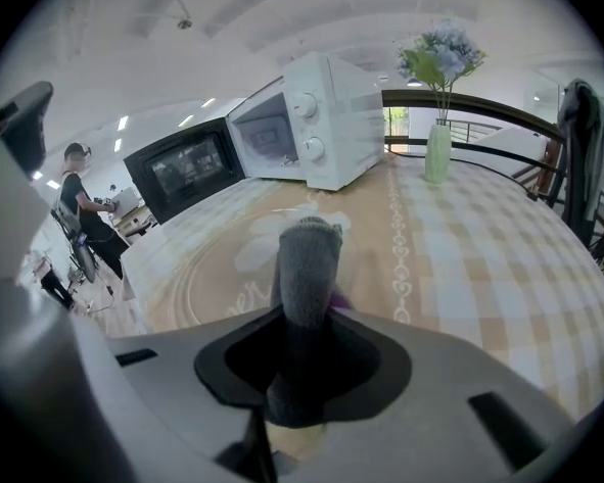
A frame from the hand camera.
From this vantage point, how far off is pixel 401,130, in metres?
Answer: 4.807 m.
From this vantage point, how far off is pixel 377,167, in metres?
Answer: 0.378 m.
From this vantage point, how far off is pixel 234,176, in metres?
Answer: 0.507 m.
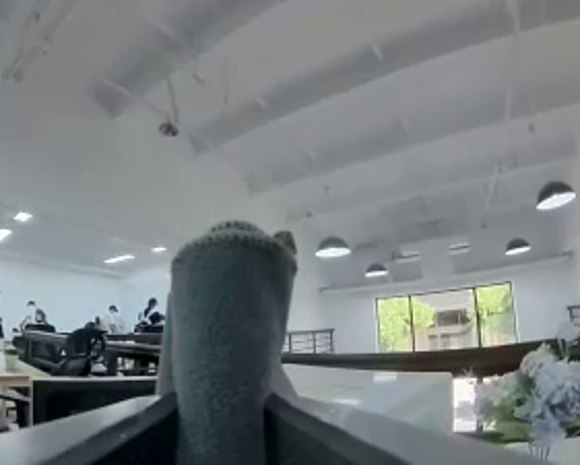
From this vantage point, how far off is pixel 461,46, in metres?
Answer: 2.856 m.
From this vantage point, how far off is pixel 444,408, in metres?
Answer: 0.464 m.
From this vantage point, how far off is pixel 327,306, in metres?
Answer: 7.337 m.
